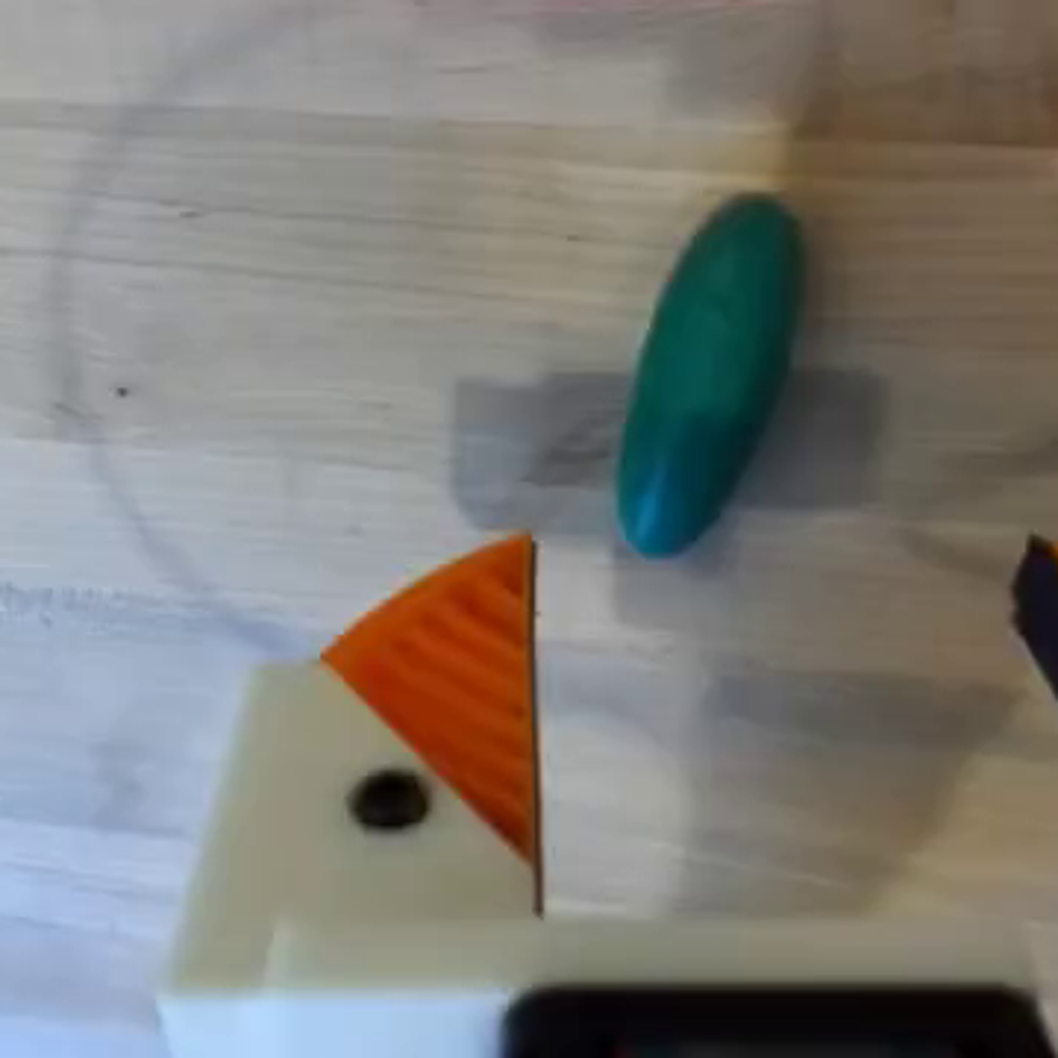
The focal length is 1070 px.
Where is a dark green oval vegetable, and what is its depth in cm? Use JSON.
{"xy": [718, 348], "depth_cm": 24.7}
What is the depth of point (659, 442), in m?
0.258
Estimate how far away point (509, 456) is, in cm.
29.3
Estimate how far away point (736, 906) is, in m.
0.335
